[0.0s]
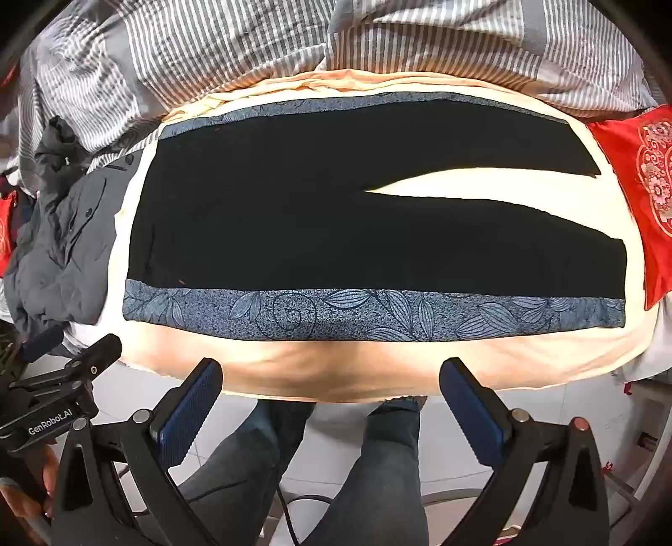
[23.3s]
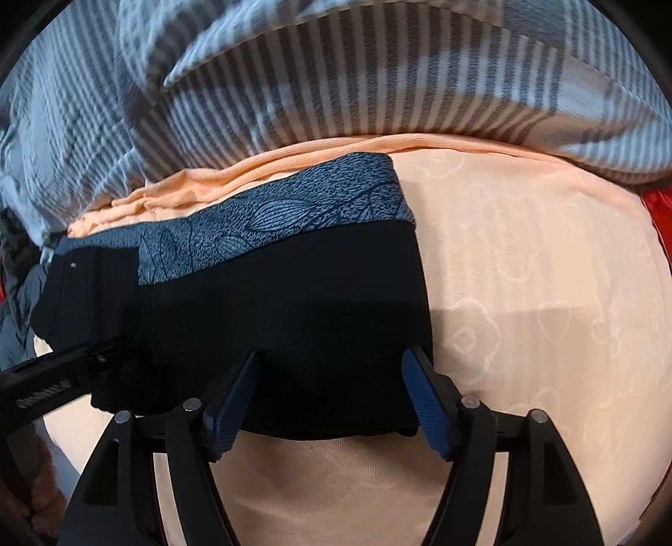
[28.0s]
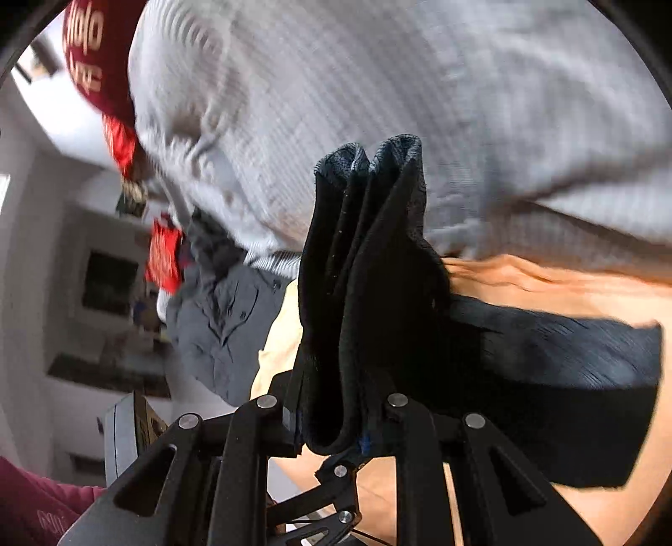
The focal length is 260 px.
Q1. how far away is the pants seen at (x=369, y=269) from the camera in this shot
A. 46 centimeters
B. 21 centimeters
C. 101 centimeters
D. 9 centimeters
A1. D. 9 centimeters

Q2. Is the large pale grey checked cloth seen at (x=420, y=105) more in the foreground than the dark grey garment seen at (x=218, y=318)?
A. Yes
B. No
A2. A. Yes

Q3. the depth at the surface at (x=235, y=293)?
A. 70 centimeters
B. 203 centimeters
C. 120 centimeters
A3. A. 70 centimeters

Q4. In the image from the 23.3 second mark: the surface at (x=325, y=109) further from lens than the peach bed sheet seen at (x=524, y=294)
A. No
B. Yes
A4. B. Yes

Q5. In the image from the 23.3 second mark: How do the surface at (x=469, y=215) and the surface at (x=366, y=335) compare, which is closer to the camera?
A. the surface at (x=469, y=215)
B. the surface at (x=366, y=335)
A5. B. the surface at (x=366, y=335)

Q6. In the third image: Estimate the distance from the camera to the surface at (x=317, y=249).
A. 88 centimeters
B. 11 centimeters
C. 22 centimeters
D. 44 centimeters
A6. B. 11 centimeters

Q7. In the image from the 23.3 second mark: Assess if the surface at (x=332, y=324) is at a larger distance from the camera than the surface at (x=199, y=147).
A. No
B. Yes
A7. A. No

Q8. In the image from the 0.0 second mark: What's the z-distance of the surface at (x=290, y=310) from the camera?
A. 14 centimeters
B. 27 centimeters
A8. B. 27 centimeters

